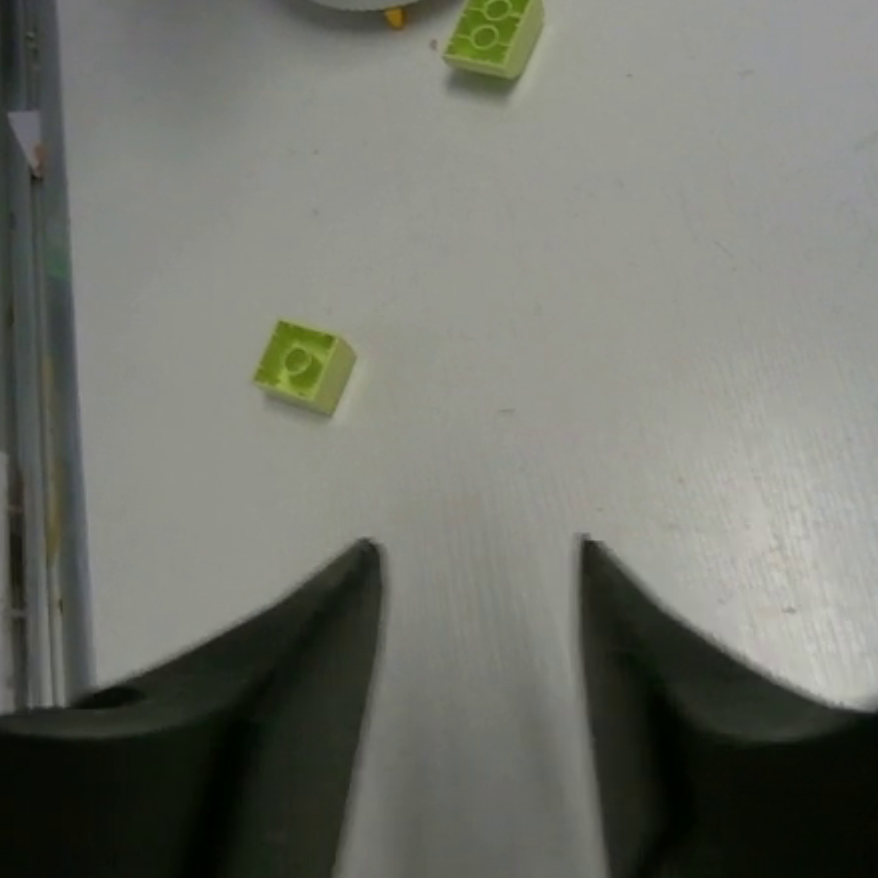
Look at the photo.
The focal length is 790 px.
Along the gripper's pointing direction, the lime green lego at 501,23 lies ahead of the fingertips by 12 inches.
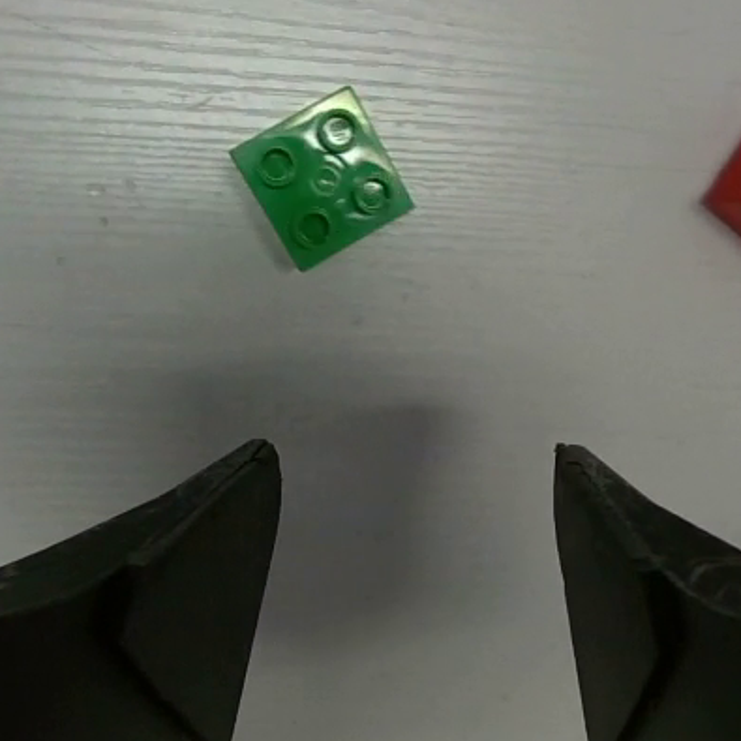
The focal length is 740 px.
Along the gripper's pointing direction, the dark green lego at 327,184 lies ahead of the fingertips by 2 inches.
